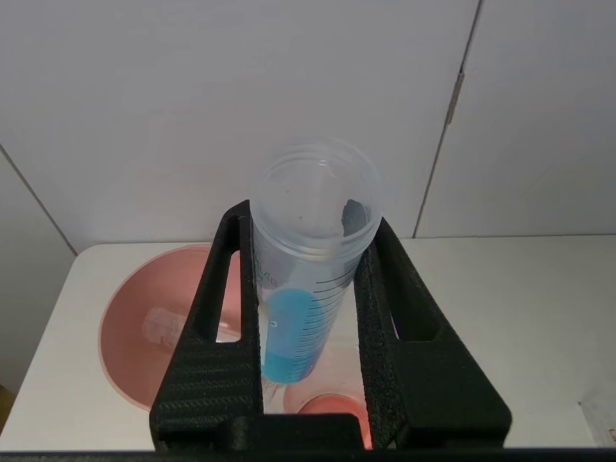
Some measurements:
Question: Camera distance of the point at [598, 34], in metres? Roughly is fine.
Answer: Around 0.30 metres.

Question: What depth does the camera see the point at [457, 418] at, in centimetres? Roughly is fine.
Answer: Around 7 centimetres.

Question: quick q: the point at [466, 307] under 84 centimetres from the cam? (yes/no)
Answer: Yes.

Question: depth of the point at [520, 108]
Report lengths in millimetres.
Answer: Around 350 millimetres.

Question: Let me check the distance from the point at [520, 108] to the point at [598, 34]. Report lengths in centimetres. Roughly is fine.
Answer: Around 7 centimetres.

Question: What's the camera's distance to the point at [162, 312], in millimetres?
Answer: Around 375 millimetres.

